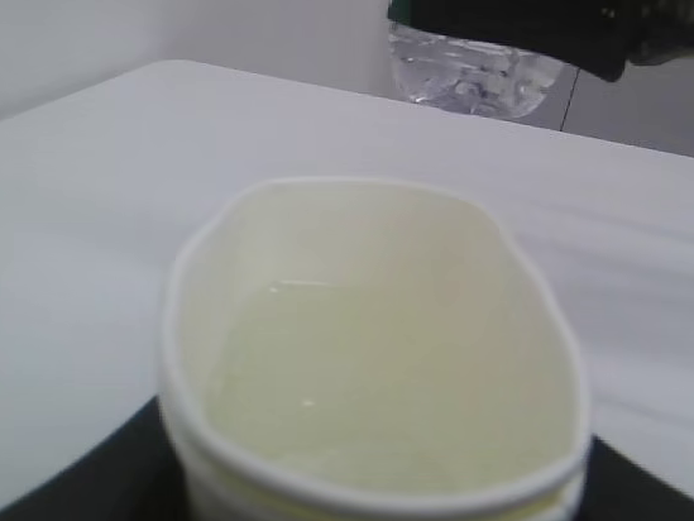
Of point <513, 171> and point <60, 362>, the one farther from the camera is point <513, 171>.
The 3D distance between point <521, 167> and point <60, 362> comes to 345 millimetres.
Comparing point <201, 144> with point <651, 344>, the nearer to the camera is point <651, 344>.
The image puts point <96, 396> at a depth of 241 millimetres.
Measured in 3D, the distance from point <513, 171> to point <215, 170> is 216 millimetres.
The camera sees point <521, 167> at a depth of 467 millimetres.
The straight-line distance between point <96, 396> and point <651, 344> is 252 millimetres.
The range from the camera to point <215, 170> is 414 millimetres.
